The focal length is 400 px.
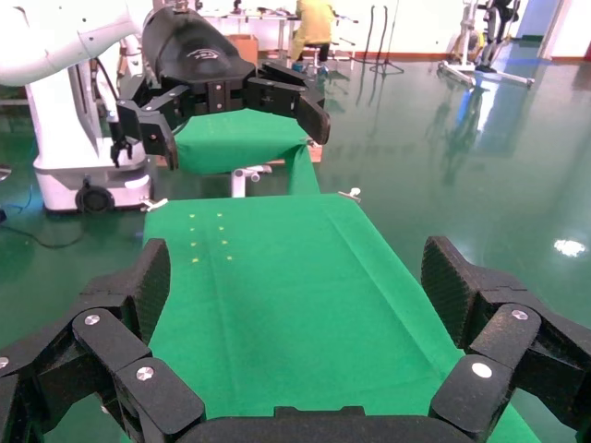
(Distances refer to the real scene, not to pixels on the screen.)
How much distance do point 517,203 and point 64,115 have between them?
2.37m

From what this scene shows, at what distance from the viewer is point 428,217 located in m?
2.16

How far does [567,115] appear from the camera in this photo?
355.6cm

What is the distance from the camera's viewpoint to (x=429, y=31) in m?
4.96

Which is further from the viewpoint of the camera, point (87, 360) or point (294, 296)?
point (294, 296)

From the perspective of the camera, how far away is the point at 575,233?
2085 mm

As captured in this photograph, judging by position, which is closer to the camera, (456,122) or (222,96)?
(222,96)

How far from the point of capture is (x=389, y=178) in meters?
2.51

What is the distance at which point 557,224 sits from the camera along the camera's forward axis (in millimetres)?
2133

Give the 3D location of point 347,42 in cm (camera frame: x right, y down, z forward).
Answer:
(61.6, -213.6, 486.7)

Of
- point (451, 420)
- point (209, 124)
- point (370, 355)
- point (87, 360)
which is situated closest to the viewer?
point (451, 420)

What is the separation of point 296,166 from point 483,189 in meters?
1.38

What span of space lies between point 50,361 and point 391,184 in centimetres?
245.7

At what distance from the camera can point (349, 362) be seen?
2.196 ft

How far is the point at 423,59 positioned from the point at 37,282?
500.3 cm

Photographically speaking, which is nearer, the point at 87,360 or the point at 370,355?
the point at 87,360

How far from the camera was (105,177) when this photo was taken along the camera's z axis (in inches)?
75.43

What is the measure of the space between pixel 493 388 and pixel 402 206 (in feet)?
7.31

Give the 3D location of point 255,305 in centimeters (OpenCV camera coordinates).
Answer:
(-7.7, 16.1, 76.3)

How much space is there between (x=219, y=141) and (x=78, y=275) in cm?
78.4

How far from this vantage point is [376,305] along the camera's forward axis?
788 millimetres

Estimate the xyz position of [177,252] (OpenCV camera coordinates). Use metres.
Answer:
(-0.264, 0.069, 0.887)

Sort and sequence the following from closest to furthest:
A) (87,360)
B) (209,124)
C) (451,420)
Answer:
(451,420), (87,360), (209,124)
